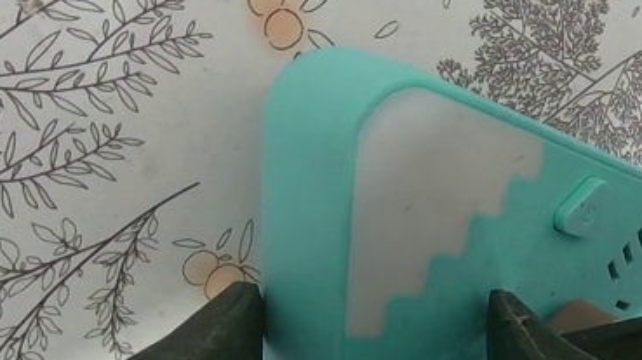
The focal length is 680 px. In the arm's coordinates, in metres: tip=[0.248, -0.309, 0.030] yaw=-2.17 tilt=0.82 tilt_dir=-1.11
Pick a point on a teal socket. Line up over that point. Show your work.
Teal socket: pixel (406, 232)
Going straight down, the gripper lands at: (369, 301)
Error right in the picture ≈ -0.003 m
Error up in the picture ≈ 0.019 m
Picture right, in the arm's axes = (cos(yaw), sin(yaw)) = (cos(-2.17), sin(-2.17)) = (-0.564, -0.826)
Picture up, in the arm's axes = (-sin(yaw), cos(yaw)) = (0.826, -0.564)
Move = error right × picture right + error up × picture up = -0.003 × (-0.564, -0.826) + 0.019 × (0.826, -0.564) = (0.017, -0.008) m
Target = tip + move = (0.248, -0.309) + (0.017, -0.008) = (0.265, -0.317) m
Length of the move = √(0.017² + (-0.008)²) = 0.019 m
Lined up to begin with (within 0.02 m)? 0.019 < 0.02, so yes
